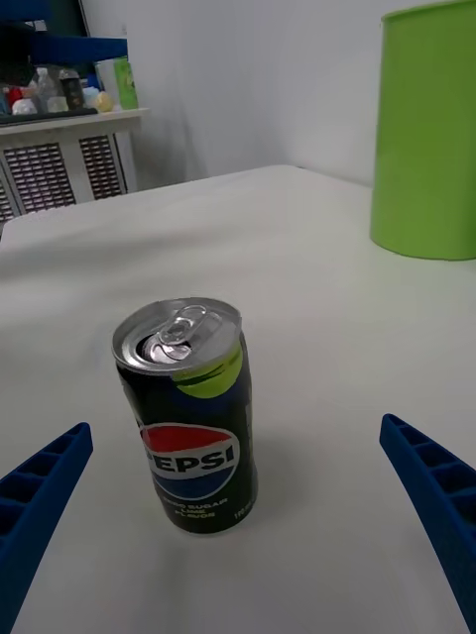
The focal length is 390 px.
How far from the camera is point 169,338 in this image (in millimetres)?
147

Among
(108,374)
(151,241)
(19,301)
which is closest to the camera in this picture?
(108,374)

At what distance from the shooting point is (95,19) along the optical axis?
89.75 inches

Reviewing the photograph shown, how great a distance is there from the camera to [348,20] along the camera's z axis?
611 mm

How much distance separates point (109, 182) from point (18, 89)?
126.3cm

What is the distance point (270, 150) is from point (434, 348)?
805mm

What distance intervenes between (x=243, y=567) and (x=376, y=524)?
65 mm

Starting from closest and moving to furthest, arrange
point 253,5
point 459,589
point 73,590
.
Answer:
point 459,589 < point 73,590 < point 253,5

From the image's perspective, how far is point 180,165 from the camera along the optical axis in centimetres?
165.5

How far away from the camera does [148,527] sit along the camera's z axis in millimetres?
191

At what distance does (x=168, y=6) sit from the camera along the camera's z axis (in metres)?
1.251

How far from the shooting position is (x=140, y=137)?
2.176m

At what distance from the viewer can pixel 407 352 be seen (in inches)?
11.38

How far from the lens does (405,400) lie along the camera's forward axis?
0.813 feet

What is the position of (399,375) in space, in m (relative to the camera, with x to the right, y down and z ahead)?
(0.114, 0.038, 0.267)

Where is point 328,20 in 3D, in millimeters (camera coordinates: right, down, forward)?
(160, -508, 651)

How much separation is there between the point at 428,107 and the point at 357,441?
0.312 m

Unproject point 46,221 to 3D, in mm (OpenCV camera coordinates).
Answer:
(-337, -177, 694)

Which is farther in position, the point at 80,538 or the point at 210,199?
the point at 210,199

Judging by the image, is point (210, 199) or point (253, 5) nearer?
point (210, 199)

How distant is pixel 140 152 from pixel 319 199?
1.953m

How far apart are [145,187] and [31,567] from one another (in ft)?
8.484

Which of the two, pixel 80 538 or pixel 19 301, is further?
pixel 19 301
